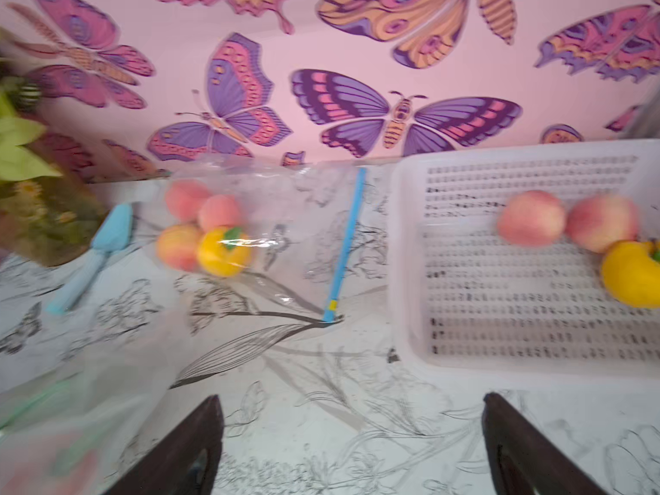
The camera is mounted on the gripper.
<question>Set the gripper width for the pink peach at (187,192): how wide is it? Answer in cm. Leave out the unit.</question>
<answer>5.9</answer>
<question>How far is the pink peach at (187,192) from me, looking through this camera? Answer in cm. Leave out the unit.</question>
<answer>45.8</answer>
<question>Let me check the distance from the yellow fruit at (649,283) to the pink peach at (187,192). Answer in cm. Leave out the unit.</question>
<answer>60.1</answer>
